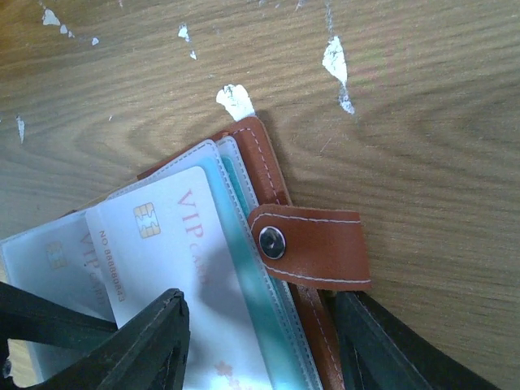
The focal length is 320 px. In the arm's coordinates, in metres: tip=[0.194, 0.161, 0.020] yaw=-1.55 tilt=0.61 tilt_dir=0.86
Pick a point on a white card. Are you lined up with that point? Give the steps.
White card: pixel (158, 235)
Going straight down, the gripper lands at: (263, 304)
Gap right in the picture ≈ -0.041 m
Gap up in the picture ≈ 0.019 m
Picture right, in the arm's axes = (cos(yaw), sin(yaw)) = (cos(-1.55), sin(-1.55)) = (0.021, -1.000)
Picture up, in the arm's axes = (-sin(yaw), cos(yaw)) = (1.000, 0.021)
Move = gap right × picture right + gap up × picture up = -0.041 × (0.021, -1.000) + 0.019 × (1.000, 0.021) = (0.018, 0.041) m
Goal = tip + move = (0.194, 0.161) + (0.018, 0.041) = (0.212, 0.202) m
Distance to move = √(0.018² + 0.041²) = 0.045 m
Lined up (within 0.02 m)? 0.045 ≥ 0.02, so no
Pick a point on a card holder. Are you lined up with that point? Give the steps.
Card holder: pixel (323, 257)
Going straight down, the gripper lands at: (263, 304)
Gap right in the picture ≈ 0.018 m
Gap up in the picture ≈ 0.017 m
Picture right, in the arm's axes = (cos(yaw), sin(yaw)) = (cos(-1.55), sin(-1.55)) = (0.021, -1.000)
Picture up, in the arm's axes = (-sin(yaw), cos(yaw)) = (1.000, 0.021)
Move = gap right × picture right + gap up × picture up = 0.018 × (0.021, -1.000) + 0.017 × (1.000, 0.021) = (0.017, -0.018) m
Goal = tip + move = (0.194, 0.161) + (0.017, -0.018) = (0.211, 0.143) m
Distance to move = √(0.017² + (-0.018)²) = 0.025 m
Lined up (within 0.02 m)? 0.025 ≥ 0.02, so no
